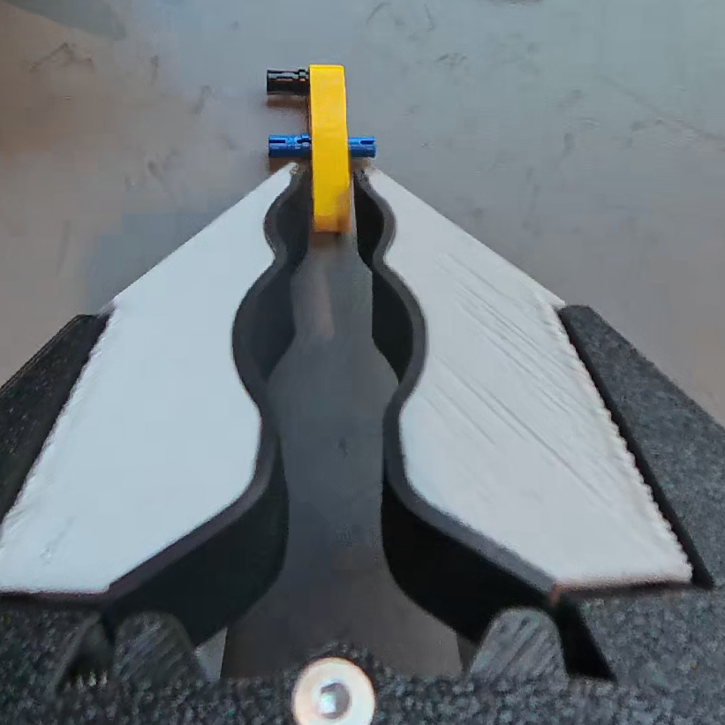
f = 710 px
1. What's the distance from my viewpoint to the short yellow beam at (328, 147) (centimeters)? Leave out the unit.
14.8
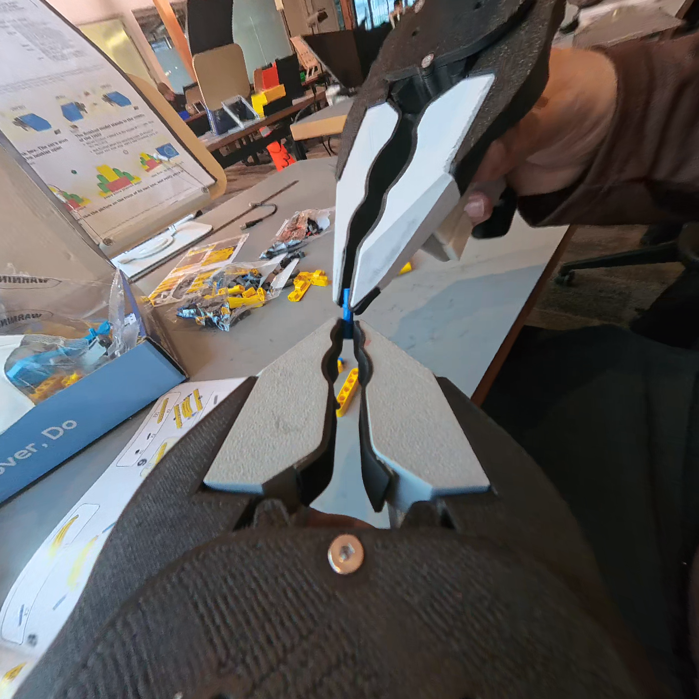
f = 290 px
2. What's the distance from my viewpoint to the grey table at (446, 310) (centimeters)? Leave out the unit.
25.7
